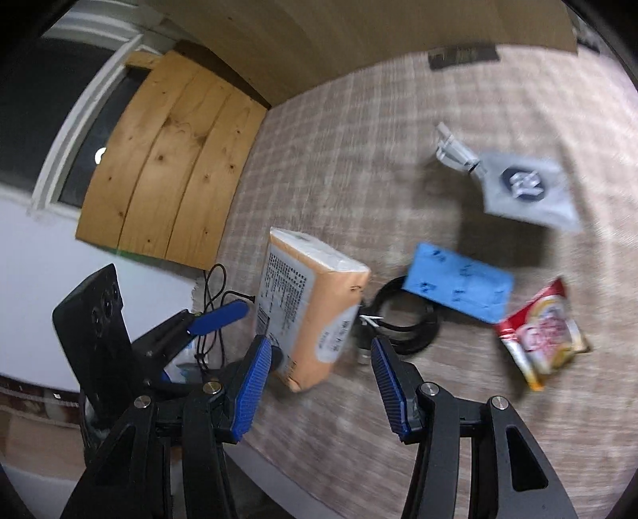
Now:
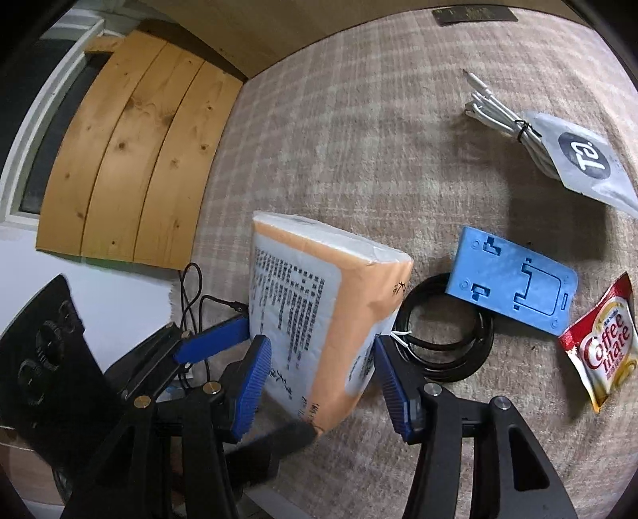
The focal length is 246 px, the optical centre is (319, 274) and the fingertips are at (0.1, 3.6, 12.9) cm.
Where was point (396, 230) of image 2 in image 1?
[376, 244]
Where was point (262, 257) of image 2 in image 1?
[274, 259]
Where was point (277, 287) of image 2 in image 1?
[282, 280]
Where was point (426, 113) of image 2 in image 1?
[407, 154]
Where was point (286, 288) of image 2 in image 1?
[286, 281]
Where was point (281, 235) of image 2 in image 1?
[285, 247]
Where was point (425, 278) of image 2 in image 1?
[391, 280]
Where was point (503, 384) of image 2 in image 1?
[451, 361]
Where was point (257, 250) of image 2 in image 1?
[271, 255]
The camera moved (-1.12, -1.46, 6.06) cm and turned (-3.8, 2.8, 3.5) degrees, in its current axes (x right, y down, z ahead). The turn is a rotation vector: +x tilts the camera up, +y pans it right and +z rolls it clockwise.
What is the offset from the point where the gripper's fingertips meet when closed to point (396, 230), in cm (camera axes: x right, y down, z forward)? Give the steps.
Same point in image 1: (376, 244)
Lens distortion: small
Without the rotation = (376, 244) rotated by (3.8, -2.8, -3.5) degrees = (362, 225)
Parallax in x = 362 − 396 = -34 px
Pixels from centre = 362 − 319 = 43 px
Depth = (focal length × move right − pixels from centre × move ahead) / parallax = (246 × (-1.12) − 43 × 6.06) / (-34) = (-275.52 − 260.58) / (-34) = -536.1 / (-34) = 15.8 cm
Right of the camera ≈ 5.1 cm
Down from the camera ≈ -3.0 cm
Offset = (right, down, depth) − fingertips = (5.1, -3.0, 15.8) − (0.1, 3.6, 12.9) = (5.0, -6.6, 2.9) cm
Between the fingers? no
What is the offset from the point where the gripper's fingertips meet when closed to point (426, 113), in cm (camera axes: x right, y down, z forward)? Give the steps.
Same point in image 1: (407, 154)
Lens distortion: too large to triangulate
Depth by eye ≈ 13.8 cm
Right of the camera ≈ 7.7 cm
Down from the camera ≈ -11.7 cm
Offset = (right, down, depth) − fingertips = (7.7, -11.7, 13.8) − (0.1, 3.6, 12.9) = (7.6, -15.3, 0.9) cm
Between the fingers? no
